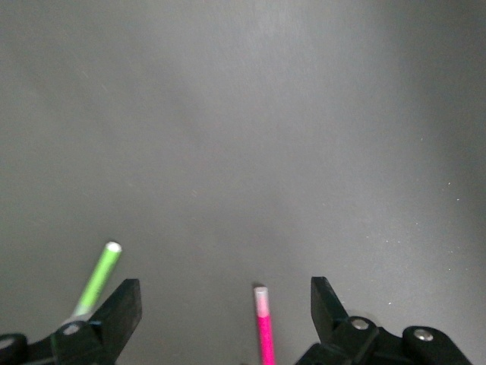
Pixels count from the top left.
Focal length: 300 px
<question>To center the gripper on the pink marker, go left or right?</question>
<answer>right</answer>
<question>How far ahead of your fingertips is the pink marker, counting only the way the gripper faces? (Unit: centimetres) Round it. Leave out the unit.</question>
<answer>20</answer>
